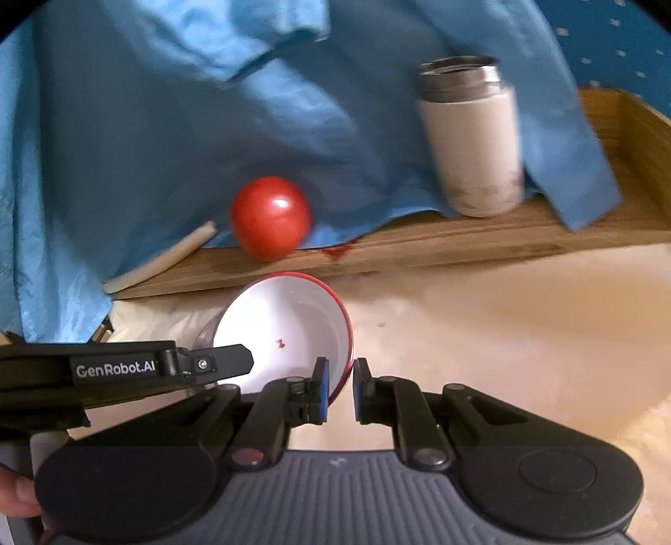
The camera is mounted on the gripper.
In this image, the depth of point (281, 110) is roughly 7.9 inches.
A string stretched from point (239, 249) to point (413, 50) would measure 9.7 inches.
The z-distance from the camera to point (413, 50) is 6.6 inches.
